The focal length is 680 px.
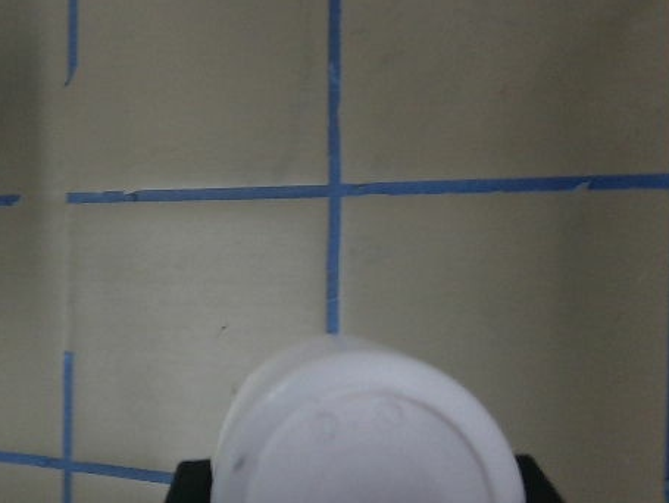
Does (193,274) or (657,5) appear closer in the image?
(657,5)

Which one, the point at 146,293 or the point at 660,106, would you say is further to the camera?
the point at 146,293

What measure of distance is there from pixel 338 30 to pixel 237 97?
0.096 meters

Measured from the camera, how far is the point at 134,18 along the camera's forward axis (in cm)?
56.2

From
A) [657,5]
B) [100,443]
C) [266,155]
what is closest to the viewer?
[657,5]

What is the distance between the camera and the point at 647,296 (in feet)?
1.524

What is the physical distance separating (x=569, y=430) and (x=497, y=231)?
0.146m

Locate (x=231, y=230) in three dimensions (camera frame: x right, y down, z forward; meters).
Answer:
(-0.083, -0.017, 0.542)

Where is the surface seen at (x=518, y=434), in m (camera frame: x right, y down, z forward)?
(0.129, 0.129, 0.486)

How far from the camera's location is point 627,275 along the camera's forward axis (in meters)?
0.467

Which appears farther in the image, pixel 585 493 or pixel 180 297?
pixel 180 297

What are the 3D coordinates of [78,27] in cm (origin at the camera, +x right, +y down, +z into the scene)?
(-21.9, -19.2, 57.1)

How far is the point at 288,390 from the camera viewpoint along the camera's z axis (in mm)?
146

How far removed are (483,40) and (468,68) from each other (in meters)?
0.022

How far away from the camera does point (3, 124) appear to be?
0.595 metres

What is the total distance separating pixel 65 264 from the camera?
580 millimetres

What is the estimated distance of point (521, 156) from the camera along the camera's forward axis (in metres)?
0.485

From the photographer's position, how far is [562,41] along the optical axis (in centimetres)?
47.8

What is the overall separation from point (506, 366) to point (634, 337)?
87 millimetres

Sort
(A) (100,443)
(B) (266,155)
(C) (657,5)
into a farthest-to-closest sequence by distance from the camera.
(A) (100,443)
(B) (266,155)
(C) (657,5)

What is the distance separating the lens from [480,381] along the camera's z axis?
0.495 meters

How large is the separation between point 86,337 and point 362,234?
25.7cm

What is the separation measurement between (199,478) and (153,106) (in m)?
0.465
